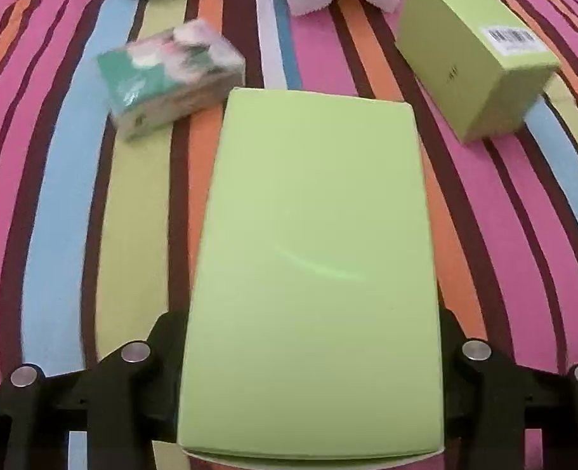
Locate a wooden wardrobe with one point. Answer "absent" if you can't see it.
absent
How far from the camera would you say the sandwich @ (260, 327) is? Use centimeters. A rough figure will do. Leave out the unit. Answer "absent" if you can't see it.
absent
